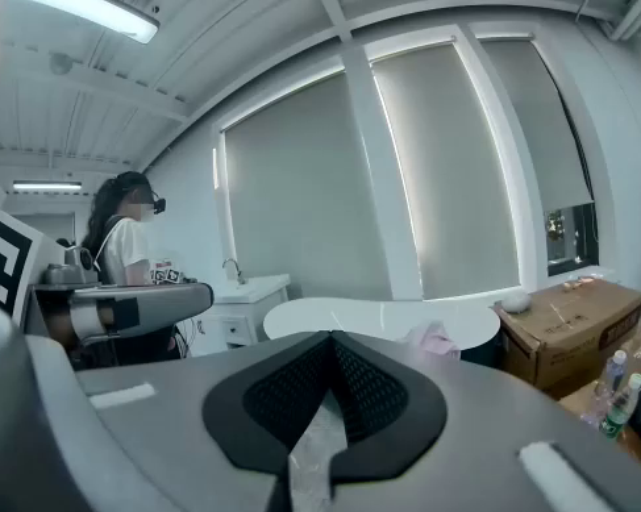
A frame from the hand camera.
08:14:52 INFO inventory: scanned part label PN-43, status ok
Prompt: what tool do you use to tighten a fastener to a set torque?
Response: a torque wrench

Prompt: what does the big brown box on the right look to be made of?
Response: It looks like cardboard.

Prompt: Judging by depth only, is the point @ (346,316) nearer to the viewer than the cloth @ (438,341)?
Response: No

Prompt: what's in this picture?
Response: A wide-angle view over a dark gripper into a white room with covered windows, a white table, a sink, a brown box with bottles nearby, and a person wearing a headset on the left.

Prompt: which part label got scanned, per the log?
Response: The scanned part label was PN-43.

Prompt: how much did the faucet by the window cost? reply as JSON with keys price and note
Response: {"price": null, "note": "can't tell the price from a photo"}

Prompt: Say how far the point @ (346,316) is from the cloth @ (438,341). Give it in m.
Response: 0.81

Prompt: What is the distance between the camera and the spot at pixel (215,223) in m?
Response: 1.98

